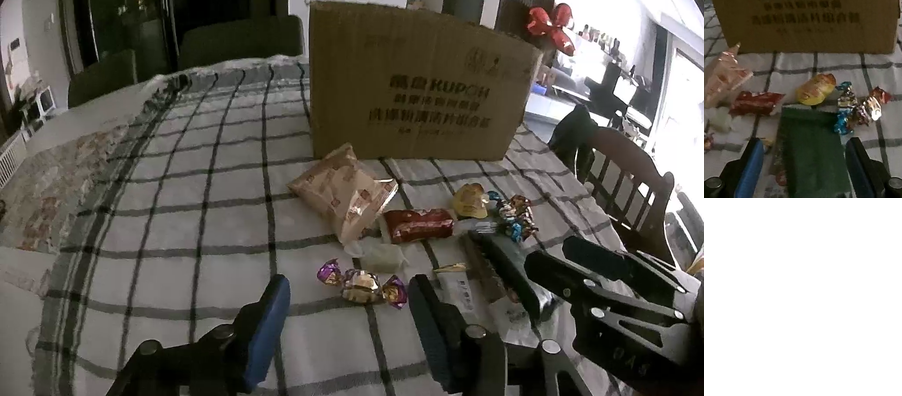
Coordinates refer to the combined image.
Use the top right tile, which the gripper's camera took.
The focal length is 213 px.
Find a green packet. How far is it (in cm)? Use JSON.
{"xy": [815, 158], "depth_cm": 15.2}
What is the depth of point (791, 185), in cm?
13.7
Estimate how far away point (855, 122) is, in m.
0.18
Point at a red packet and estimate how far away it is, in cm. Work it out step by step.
Position in the image: (757, 104)
Opposite edges: (756, 114), (757, 92)
Size in the image = √((757 − 756)² + (114 − 92)²) = 22 px
True size ≈ 2.2 cm
Depth = focal length × true size / size in the image = 213 × 2.2 / 22 = 21.3 cm
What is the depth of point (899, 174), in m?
0.15
